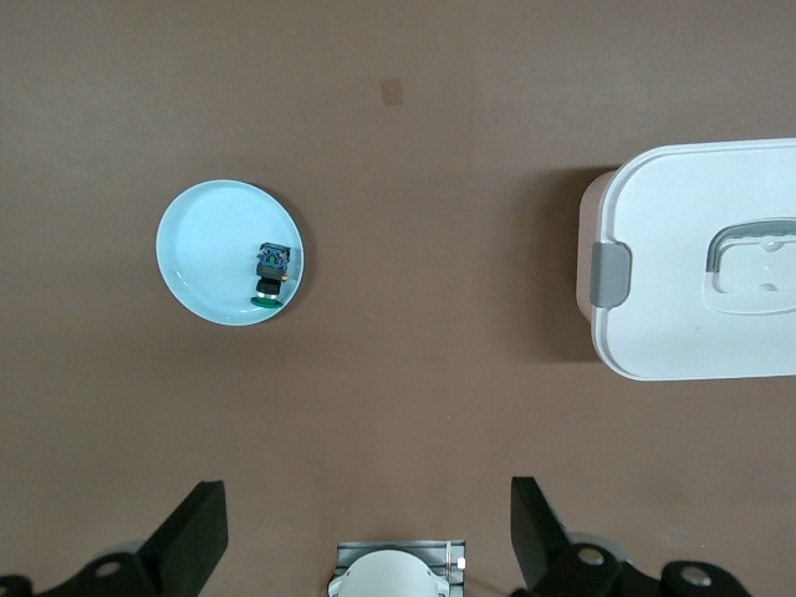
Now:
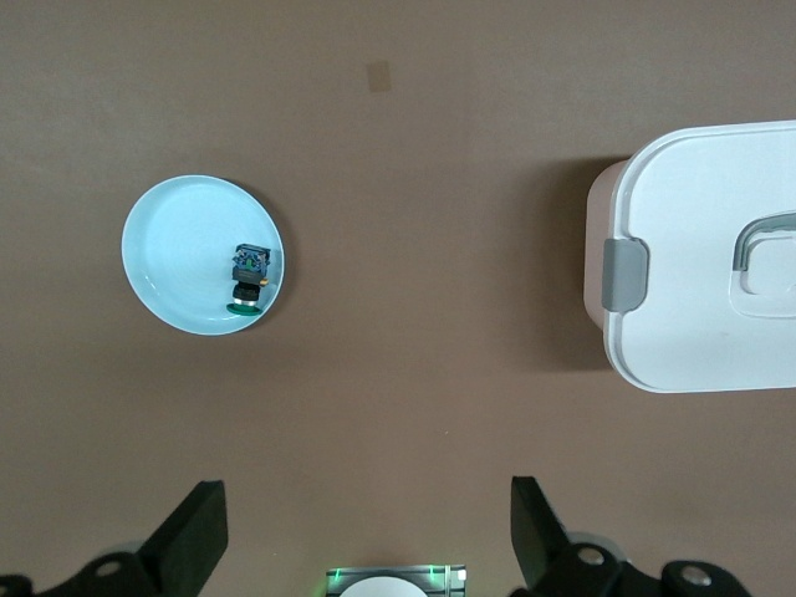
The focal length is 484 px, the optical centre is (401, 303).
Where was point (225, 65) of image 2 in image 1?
[253, 80]
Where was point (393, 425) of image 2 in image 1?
[401, 411]
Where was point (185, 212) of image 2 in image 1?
[214, 213]
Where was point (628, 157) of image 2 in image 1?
[616, 168]
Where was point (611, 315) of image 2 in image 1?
[598, 310]
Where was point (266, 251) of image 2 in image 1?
[287, 250]
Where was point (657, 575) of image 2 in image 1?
on the gripper
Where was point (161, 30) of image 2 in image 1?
[195, 49]
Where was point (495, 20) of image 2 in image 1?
[498, 42]
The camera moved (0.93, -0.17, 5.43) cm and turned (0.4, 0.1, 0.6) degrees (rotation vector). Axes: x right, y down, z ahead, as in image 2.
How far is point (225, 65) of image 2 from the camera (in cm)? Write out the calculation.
Match in image 1: (253, 80)
Lens distortion: small
Corrected for the turn = (253, 80) rotated by (-0.4, -0.1, -0.6) degrees = (250, 86)
Parallax in x = 250 - 225 = 25 px
Pixels from centre = 250 - 401 = -151 px
Depth = (focal length × move right - pixels from centre × move ahead) / parallax = (484 × 0.93 - (-151) × 5.43) / 25 = (450.12 - (-819.93)) / 25 = 1270.05 / 25 = 50.8 cm
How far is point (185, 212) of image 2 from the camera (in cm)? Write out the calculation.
Match in image 1: (214, 213)
Lens distortion: small
Corrected for the turn = (214, 213) rotated by (-0.4, -0.1, -0.6) degrees = (212, 218)
Parallax in x = 212 - 185 = 27 px
Pixels from centre = 212 - 401 = -189 px
Depth = (focal length × move right - pixels from centre × move ahead) / parallax = (484 × 0.93 - (-189) × 5.43) / 27 = (450.12 - (-1026.27)) / 27 = 1476.39 / 27 = 54.7 cm
